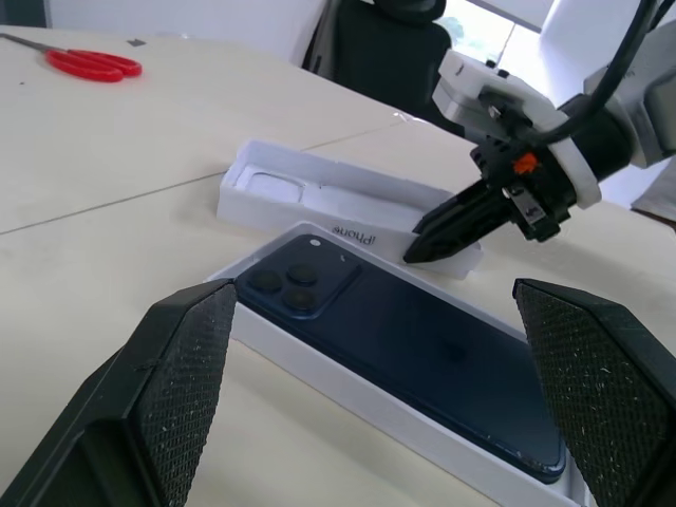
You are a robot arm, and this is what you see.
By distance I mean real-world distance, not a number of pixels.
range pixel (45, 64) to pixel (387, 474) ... 48.5 centimetres.
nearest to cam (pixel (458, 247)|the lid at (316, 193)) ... Pixel (458, 247).
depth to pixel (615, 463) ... 6.6 centimetres.
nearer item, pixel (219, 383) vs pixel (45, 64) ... Pixel (219, 383).
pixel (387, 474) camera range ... 15.3 centimetres.
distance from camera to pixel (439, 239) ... 26.8 centimetres.
